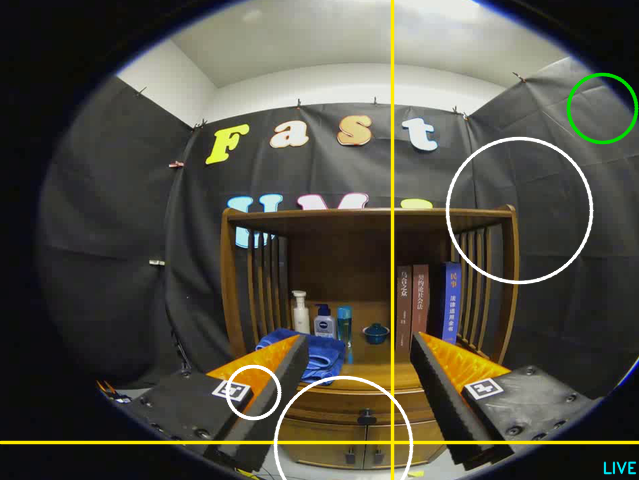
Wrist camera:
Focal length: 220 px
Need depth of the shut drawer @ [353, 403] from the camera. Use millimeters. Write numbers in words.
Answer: three hundred twelve millimetres
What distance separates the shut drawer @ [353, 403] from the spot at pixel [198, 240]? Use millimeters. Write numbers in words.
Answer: one thousand one hundred seventy-seven millimetres
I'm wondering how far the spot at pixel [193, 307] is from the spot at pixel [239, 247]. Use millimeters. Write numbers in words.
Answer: five hundred fifty-two millimetres
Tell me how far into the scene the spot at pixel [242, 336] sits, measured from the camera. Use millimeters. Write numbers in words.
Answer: four hundred twelve millimetres
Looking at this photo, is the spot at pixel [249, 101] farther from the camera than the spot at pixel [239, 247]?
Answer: yes
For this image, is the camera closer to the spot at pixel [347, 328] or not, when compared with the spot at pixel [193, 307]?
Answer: yes
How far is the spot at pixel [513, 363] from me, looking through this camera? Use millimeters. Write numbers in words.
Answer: five hundred forty-seven millimetres
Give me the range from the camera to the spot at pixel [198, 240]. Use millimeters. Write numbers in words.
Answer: one thousand one hundred thirty-eight millimetres
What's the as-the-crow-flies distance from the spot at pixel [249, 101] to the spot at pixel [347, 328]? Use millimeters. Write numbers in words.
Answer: one thousand eight hundred twelve millimetres
